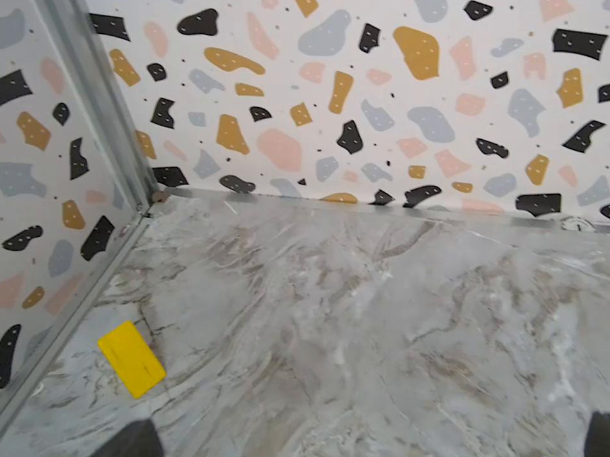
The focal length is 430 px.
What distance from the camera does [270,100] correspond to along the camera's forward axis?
1.683ft

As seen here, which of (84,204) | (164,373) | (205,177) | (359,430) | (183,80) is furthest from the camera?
(205,177)

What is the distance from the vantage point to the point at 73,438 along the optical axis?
15.62 inches

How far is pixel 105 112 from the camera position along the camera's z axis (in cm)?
54.5

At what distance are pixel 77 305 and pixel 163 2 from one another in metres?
0.330

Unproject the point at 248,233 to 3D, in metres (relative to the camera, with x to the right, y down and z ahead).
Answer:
(-0.063, 0.005, 0.537)

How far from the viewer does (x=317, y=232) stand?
20.62 inches

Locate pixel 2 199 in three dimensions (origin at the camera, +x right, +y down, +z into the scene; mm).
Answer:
(-283, -29, 470)

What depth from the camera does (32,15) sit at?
46.9 centimetres

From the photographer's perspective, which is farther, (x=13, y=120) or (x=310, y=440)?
(x=13, y=120)

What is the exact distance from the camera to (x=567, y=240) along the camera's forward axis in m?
0.464

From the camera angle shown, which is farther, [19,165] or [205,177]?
[205,177]

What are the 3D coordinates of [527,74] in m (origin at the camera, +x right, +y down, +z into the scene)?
(0.235, -0.151, 0.414)

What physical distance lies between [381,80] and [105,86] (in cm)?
31.2

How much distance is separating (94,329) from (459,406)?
352 millimetres

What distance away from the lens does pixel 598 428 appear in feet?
0.269

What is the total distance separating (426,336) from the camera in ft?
1.339

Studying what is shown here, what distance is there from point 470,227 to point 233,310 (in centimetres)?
28.3

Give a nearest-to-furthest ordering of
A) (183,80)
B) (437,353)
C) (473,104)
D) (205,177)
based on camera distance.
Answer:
1. (437,353)
2. (473,104)
3. (183,80)
4. (205,177)

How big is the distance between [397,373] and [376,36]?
0.310 meters

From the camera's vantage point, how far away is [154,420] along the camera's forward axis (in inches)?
15.57

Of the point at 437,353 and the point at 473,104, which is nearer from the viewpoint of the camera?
the point at 437,353

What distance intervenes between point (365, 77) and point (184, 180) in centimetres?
29.6
